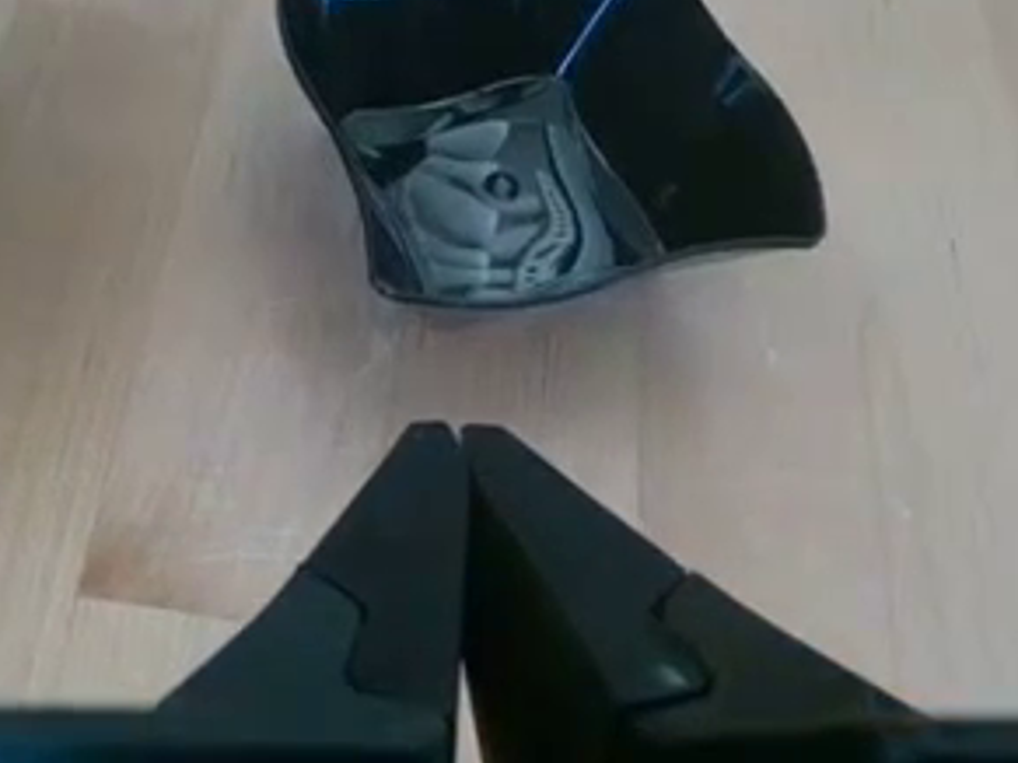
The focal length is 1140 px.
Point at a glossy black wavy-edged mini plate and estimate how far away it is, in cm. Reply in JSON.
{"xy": [557, 127], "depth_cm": 24.4}
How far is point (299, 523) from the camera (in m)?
0.209
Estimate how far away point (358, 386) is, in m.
0.225
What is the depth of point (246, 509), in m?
0.210
